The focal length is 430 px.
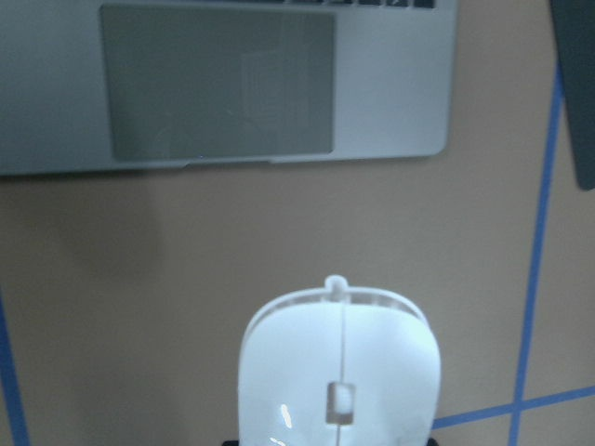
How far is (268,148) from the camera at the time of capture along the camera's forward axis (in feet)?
0.904

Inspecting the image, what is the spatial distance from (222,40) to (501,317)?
307 millimetres

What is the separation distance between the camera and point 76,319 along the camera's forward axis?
10.92 inches

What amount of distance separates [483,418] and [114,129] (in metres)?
0.383

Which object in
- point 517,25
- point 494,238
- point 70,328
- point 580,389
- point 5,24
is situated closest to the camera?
point 5,24

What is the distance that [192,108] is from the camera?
0.257 m

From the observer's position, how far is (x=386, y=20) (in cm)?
27.4

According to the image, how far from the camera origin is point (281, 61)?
26.3 cm

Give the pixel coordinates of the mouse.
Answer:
(338,372)

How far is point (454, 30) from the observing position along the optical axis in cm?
28.9

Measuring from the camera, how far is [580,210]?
35.9cm

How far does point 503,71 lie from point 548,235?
0.465 ft

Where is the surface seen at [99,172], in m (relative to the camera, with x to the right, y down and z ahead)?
(-0.119, -0.032, 0.259)

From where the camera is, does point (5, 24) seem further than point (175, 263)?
No

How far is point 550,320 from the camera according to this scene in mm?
379

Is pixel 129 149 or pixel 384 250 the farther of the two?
pixel 384 250

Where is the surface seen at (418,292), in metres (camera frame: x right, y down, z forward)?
(0.095, 0.053, 0.339)

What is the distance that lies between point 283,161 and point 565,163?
0.233 meters
